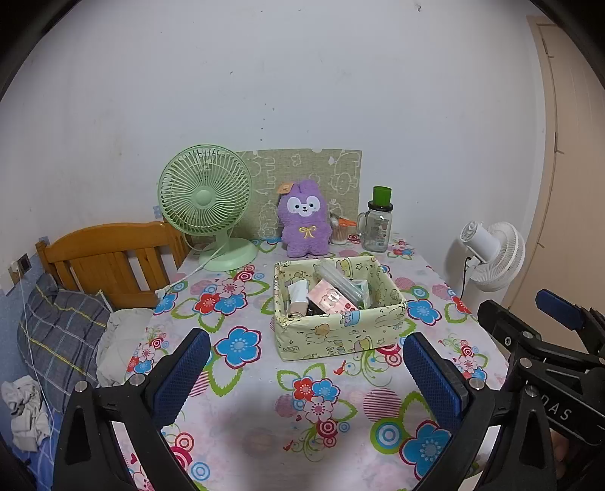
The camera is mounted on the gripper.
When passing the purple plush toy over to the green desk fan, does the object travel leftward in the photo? yes
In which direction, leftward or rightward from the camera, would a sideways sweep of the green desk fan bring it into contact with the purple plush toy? rightward
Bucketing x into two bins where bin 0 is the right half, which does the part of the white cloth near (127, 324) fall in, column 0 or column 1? column 1
